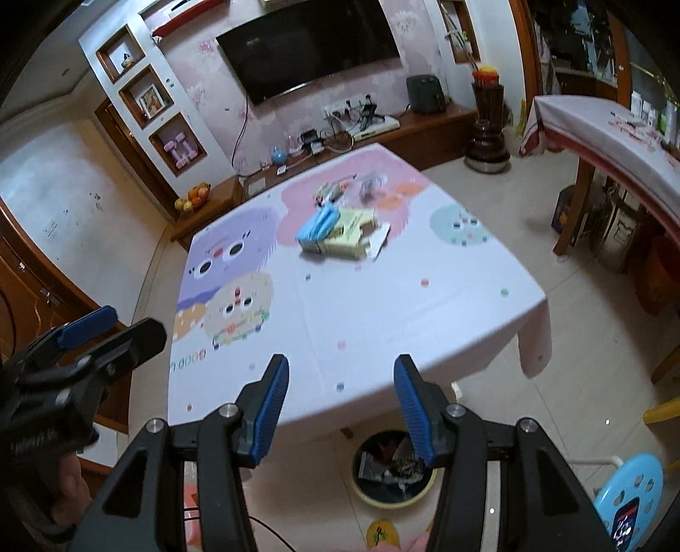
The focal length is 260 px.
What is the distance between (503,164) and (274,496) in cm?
223.9

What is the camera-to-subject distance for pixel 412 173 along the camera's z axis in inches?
21.26

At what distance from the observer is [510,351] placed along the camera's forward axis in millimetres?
825

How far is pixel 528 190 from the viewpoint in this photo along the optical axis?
4.130ft

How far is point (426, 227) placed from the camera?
427mm

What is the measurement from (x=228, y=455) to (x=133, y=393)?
2.12 meters

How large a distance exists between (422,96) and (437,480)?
2.12 metres

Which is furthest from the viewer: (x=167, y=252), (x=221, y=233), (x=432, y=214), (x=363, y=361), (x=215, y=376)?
(x=167, y=252)

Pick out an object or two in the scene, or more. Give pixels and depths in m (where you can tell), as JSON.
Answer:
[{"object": "small wrapper", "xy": [329, 190], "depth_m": 0.578}, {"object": "blue mask pack", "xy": [319, 223], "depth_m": 0.441}, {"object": "blue stool", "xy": [629, 497]}, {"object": "torn yellow-green box", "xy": [349, 235], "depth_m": 0.432}, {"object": "cartoon-print cloth", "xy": [382, 306], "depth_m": 0.368}]

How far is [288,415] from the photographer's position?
316 millimetres

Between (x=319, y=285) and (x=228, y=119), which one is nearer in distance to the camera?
(x=319, y=285)

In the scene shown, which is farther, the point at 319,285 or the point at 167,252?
the point at 167,252

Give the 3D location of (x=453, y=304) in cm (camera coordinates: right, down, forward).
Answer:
(15.2, 1.6, 33.1)

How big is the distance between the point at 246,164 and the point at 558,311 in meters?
2.07

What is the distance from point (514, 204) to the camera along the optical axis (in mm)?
1224

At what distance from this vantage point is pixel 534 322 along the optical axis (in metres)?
0.30

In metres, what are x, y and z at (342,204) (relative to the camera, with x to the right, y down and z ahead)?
(0.003, -0.193, 0.547)

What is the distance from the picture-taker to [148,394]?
4.289 feet
